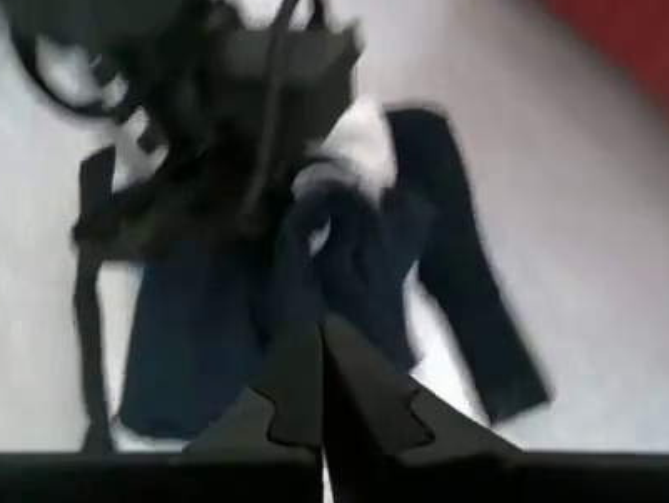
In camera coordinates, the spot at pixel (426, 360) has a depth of sixteen inches.
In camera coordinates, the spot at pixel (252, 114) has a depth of nine inches.
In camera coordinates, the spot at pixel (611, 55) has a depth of twenty inches.
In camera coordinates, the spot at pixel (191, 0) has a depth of nine inches.
